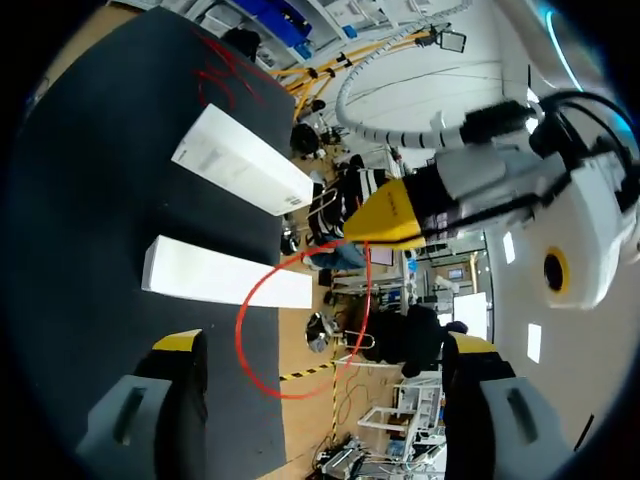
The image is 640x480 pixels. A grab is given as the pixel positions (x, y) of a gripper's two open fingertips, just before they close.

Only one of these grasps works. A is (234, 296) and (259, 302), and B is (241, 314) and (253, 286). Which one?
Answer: A

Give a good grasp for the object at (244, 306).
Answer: [[251, 276], [281, 274]]

